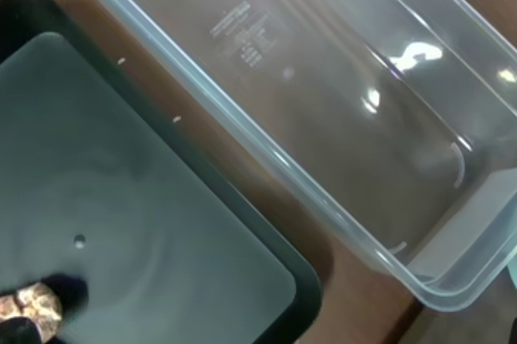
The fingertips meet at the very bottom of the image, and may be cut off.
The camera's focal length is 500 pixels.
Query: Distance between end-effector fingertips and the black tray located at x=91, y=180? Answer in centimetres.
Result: approx. 25.4 centimetres
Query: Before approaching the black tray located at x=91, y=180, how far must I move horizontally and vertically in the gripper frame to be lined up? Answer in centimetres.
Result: left: 11.9 centimetres, then down: 7.6 centimetres
